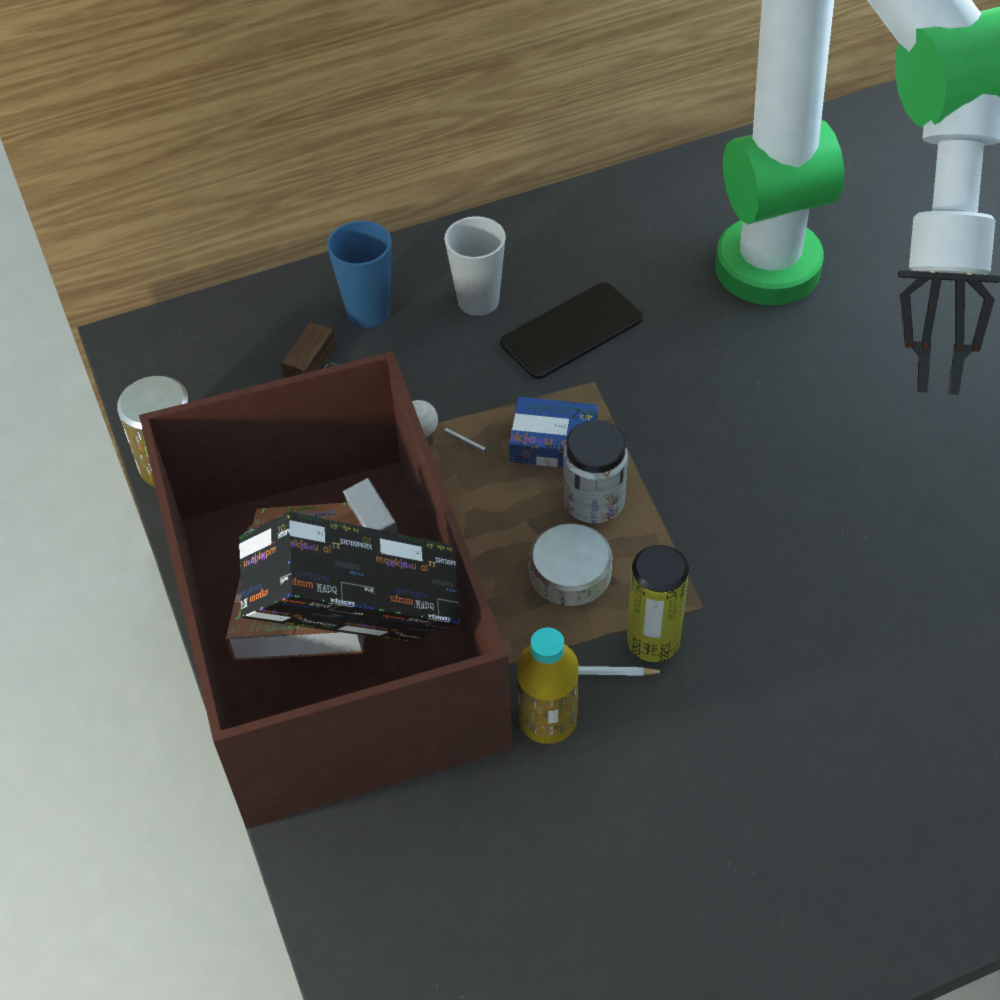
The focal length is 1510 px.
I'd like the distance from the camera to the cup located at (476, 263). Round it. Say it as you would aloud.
six feet
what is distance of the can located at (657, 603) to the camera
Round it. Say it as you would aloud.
five feet
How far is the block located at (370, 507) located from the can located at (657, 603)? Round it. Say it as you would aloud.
one foot
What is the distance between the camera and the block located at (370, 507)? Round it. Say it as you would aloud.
five feet
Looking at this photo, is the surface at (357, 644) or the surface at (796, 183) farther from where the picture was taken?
the surface at (796, 183)
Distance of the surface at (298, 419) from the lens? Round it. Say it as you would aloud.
five feet
